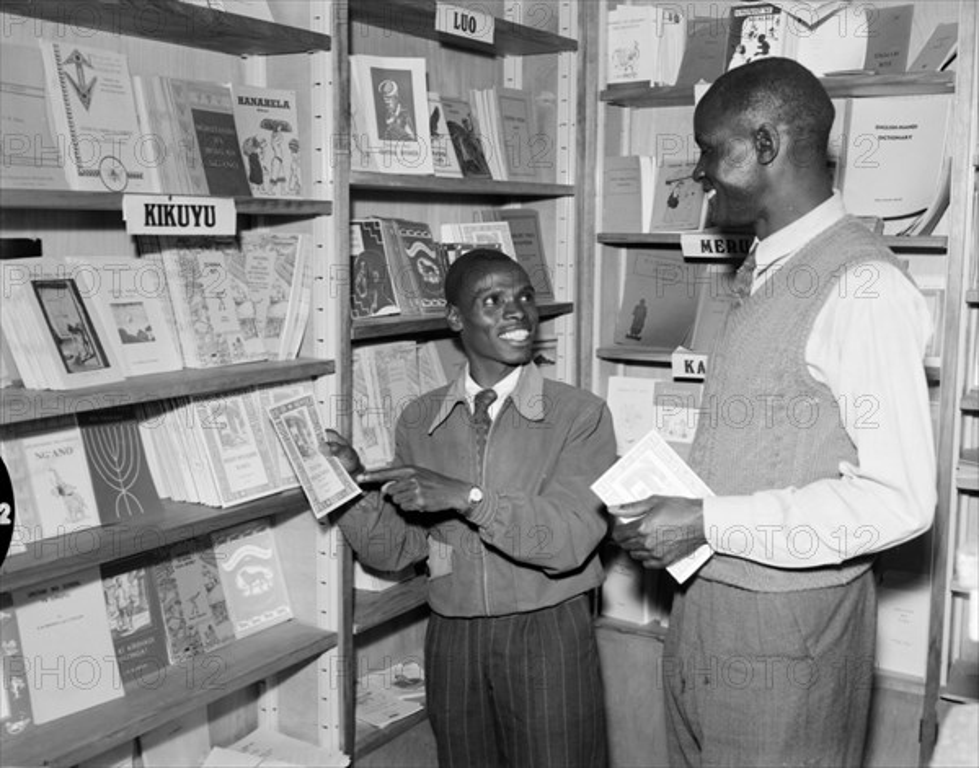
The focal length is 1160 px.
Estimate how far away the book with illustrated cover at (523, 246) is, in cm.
361.1
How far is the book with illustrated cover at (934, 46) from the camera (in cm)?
318.2
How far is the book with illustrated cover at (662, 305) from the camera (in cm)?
373.8
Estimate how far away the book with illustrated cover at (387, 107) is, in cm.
307.8
